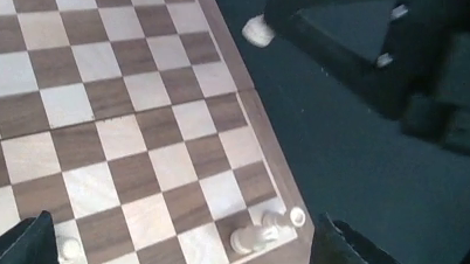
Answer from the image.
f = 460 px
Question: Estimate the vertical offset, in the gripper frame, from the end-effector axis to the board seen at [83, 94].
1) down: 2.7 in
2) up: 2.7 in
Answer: 1

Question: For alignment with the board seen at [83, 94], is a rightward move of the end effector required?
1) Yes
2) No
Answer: 2

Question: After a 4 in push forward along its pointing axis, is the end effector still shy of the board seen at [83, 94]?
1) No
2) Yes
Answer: 2

